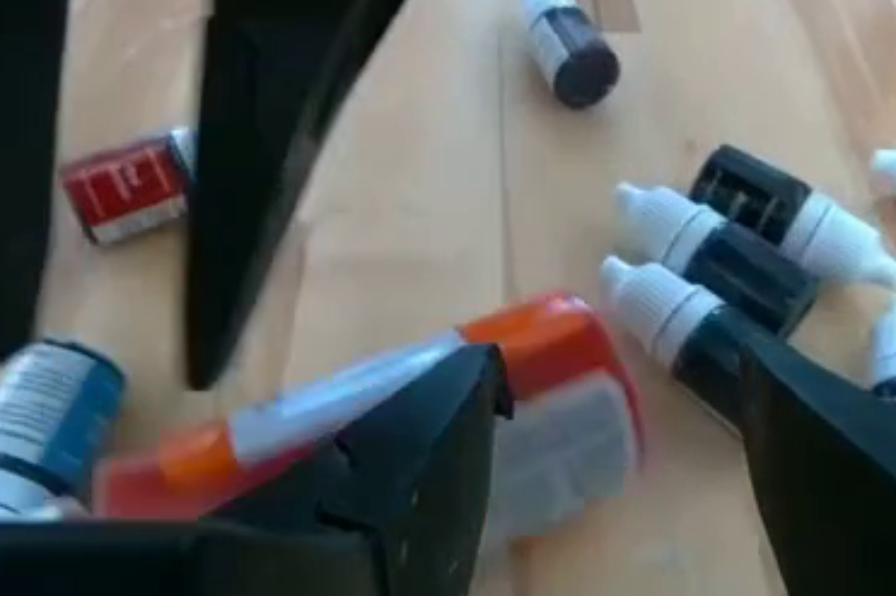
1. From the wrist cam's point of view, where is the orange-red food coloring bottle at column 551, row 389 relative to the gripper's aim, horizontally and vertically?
Left by 0.010 meters, down by 0.006 meters.
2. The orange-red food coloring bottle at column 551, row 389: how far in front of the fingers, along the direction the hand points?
0.007 meters.
